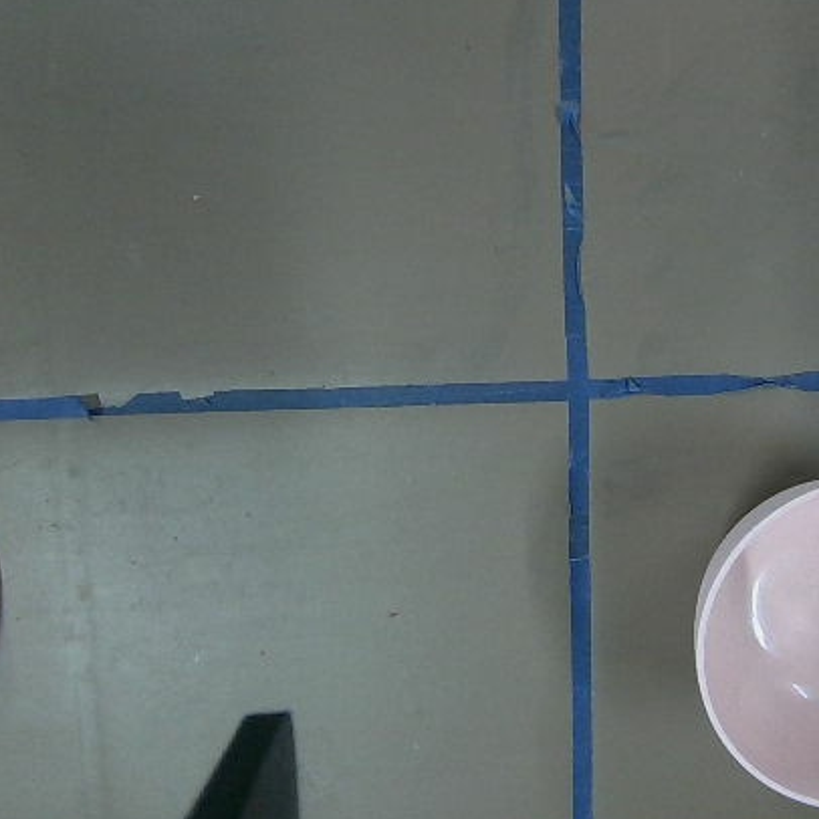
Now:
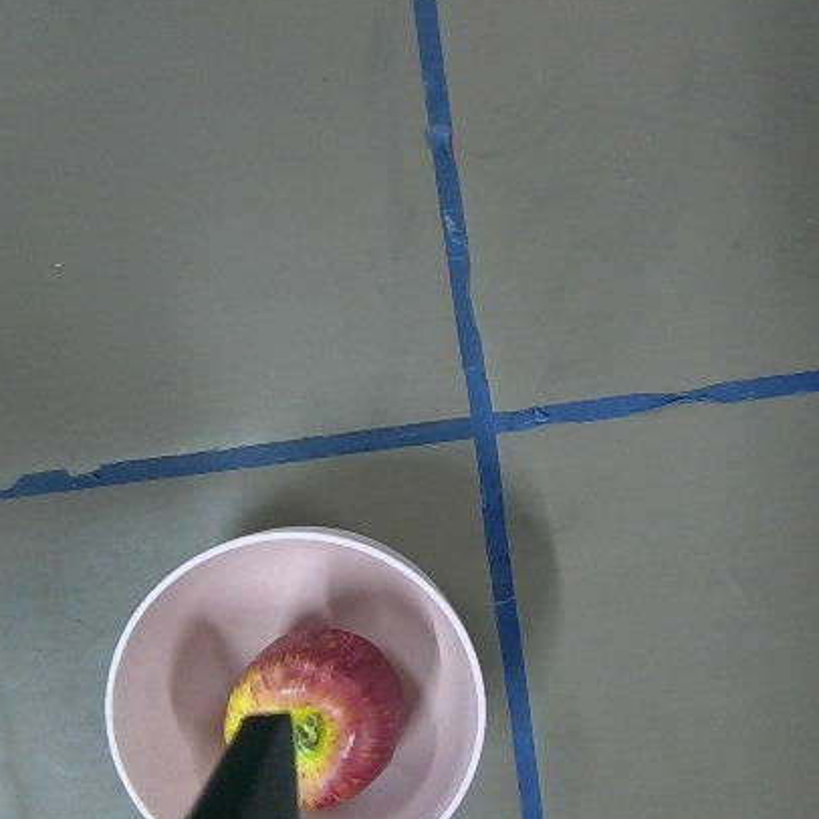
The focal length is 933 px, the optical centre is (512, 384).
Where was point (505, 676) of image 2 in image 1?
[571, 630]
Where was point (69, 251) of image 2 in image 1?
[207, 185]
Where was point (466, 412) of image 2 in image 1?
[564, 376]
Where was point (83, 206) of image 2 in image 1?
[225, 144]
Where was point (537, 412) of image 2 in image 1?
[631, 382]
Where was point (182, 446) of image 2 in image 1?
[292, 381]
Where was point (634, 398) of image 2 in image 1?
[723, 378]
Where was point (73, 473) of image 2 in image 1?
[186, 396]
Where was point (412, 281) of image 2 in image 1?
[527, 246]
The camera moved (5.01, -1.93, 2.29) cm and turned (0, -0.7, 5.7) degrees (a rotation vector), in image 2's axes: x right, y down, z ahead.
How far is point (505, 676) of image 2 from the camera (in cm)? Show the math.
Same point in image 1: (571, 630)
Lens distortion: small
With the camera's turn undone = (571, 630) rotated by (0, 0.7, -5.7) degrees = (607, 623)
Shift in x = 607 - 505 = 102 px
Pixels from centre = 607 - 512 = 95 px
Depth = (focal length * move right - pixels from centre * move ahead) / shift = (933 * 5.01 - 95 * 2.29) / 102 = (4674.33 - 217.55) / 102 = 4456.78 / 102 = 43.7 cm
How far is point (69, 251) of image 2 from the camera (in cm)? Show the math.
Same point in image 1: (207, 185)
Lens distortion: small
With the camera's turn undone = (207, 185) rotated by (0, 0.7, -5.7) degrees = (201, 216)
Shift in x = 201 - 69 = 132 px
Pixels from centre = 201 - 512 = -311 px
Depth = (focal length * move right - pixels from centre * move ahead) / shift = (933 * 5.01 - (-311) * 2.29) / 132 = (4674.33 - (-712.19)) / 132 = 5386.52 / 132 = 40.8 cm
